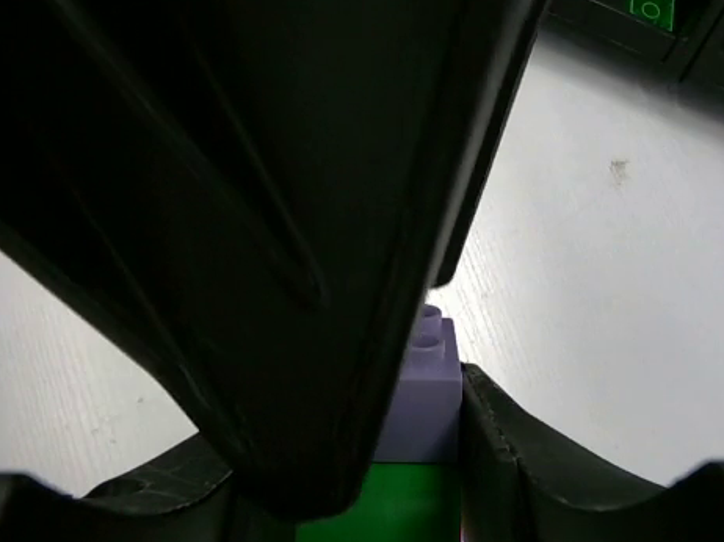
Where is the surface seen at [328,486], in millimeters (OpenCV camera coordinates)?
(-4, 28, 79)

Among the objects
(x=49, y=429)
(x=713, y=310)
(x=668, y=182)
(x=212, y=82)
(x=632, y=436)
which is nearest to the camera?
(x=212, y=82)

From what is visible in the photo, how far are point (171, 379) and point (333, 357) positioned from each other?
2.1 cm

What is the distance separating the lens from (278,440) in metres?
0.077

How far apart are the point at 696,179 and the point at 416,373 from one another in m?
0.377

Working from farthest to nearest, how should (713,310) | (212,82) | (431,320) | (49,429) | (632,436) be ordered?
(713,310)
(632,436)
(49,429)
(431,320)
(212,82)

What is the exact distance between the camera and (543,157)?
0.410 m

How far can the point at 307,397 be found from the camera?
7.2 cm

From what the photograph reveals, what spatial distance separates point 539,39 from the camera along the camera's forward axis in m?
0.441

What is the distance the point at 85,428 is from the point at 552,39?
39.5 centimetres

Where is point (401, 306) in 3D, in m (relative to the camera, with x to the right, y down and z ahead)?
(0.004, 0.004, 0.063)

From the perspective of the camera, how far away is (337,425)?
7.3 cm

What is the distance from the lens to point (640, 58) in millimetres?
412

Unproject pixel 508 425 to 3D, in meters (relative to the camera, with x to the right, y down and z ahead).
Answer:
(0.024, 0.025, 0.098)

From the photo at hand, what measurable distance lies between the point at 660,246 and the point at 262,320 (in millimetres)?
388

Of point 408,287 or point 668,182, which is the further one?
point 668,182

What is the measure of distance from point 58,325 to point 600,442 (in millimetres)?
316

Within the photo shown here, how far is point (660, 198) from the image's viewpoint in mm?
408

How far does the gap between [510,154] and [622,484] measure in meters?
0.358

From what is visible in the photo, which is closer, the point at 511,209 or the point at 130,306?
the point at 130,306

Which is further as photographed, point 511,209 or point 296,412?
point 511,209

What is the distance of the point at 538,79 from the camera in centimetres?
43.0

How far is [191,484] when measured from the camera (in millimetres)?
76
